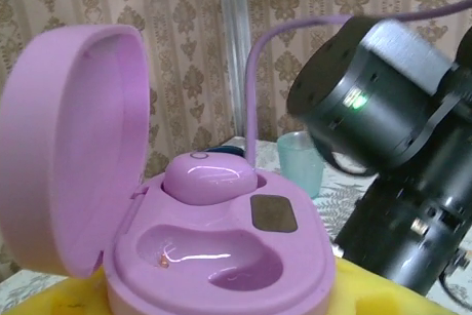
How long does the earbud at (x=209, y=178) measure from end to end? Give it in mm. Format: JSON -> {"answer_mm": 21}
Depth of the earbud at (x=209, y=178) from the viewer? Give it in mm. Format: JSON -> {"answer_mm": 85}
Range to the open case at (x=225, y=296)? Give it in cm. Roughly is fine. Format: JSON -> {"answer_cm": 5}
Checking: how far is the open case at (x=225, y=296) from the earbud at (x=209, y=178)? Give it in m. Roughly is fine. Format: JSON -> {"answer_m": 0.03}
